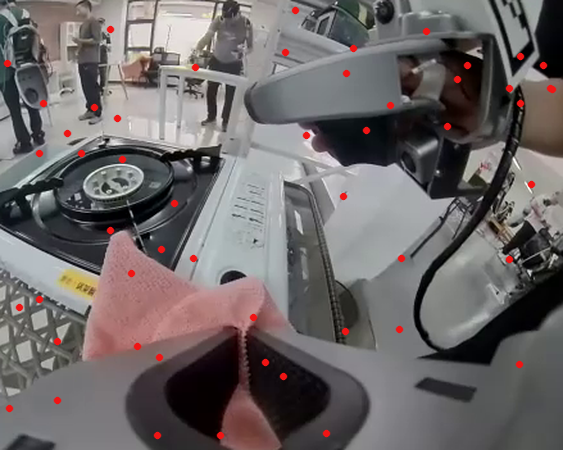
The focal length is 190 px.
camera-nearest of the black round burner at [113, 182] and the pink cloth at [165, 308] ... the pink cloth
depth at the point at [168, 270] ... 11.1 cm
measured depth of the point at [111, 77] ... 207.9 cm
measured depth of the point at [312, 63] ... 7.6 cm
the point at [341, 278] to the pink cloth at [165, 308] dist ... 83.0 cm
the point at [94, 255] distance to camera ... 10.0 cm
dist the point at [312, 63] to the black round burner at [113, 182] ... 22.2 cm
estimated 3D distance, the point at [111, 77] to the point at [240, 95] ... 291.1 cm
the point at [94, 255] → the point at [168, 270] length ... 6.3 cm
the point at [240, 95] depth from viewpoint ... 164.2 cm
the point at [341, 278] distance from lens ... 83.6 cm
